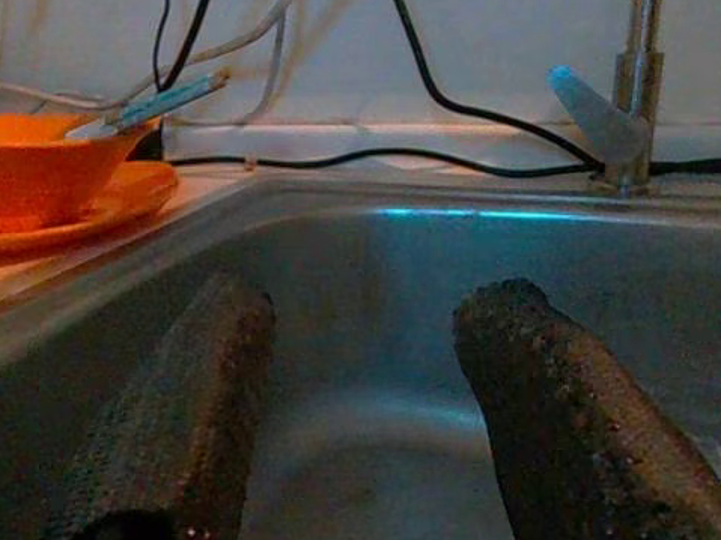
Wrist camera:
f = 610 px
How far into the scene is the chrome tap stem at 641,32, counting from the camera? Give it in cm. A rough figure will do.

36

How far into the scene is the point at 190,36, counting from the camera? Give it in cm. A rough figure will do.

44

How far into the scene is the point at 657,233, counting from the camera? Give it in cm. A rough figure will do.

34

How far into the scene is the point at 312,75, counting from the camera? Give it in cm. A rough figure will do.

47

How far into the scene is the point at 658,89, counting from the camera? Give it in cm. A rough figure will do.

38

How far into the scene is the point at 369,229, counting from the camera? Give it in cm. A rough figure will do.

39

